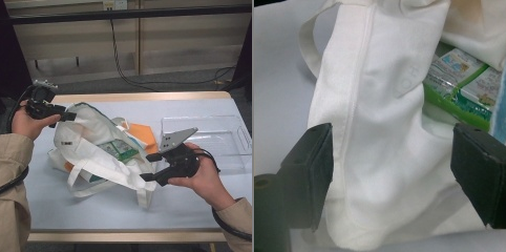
What is the depth value of the spot at column 306, row 71? (Unit: metres) Round it. -> That's 0.31 m.
What's the camera's distance to the green packet at column 459, row 96? (Unit: metres) Round it. -> Close to 0.22 m.
Of the two, the spot at column 341, row 114 and the spot at column 494, row 202, which one is farther back? -> Looks like the spot at column 341, row 114.
How far from the spot at column 341, row 114 is the green packet at column 459, row 96? (Unit: metres) Round it. -> About 0.12 m, straight-line.
